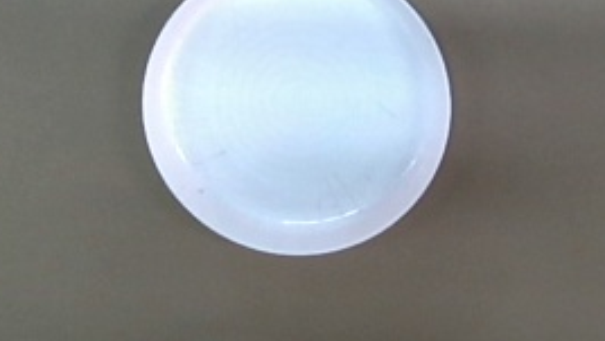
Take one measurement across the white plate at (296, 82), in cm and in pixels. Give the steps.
Physical size ≈ 18.3 cm
Edge pixels: (159, 36), (431, 173)
Size in pixels = √((431 − 159)² + (173 − 36)²) = 305 px
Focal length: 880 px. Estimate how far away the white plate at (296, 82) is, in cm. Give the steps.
Depth = focal length × physical size ÷ size in pixels = 880 × 18.3 ÷ 305 = 52.8 cm
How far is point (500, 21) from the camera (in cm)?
53.3
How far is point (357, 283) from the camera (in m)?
0.563
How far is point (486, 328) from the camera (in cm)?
56.7
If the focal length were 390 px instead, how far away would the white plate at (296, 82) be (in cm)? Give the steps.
Depth = focal length × physical size ÷ size in pixels = 390 × 18.3 ÷ 305 = 23.4 cm
